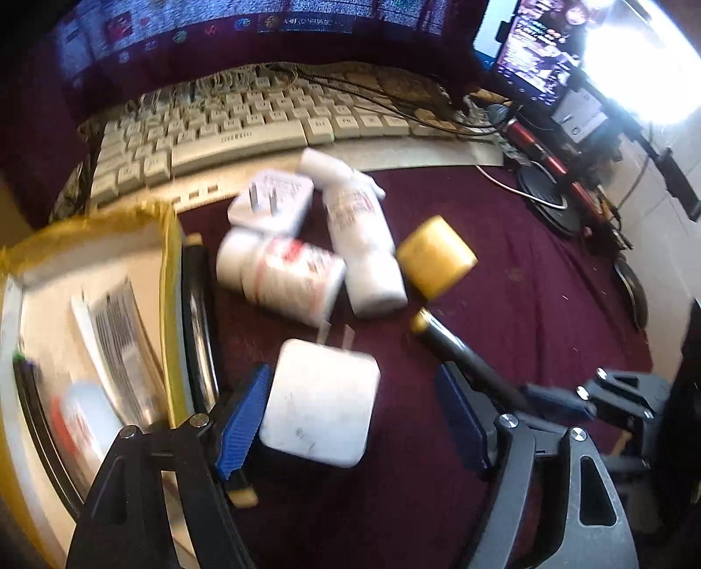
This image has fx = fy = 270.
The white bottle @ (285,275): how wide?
Looks like 35 millimetres.

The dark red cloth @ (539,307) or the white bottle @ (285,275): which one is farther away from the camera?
I think the dark red cloth.

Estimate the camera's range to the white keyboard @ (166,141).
Maybe 144 millimetres.

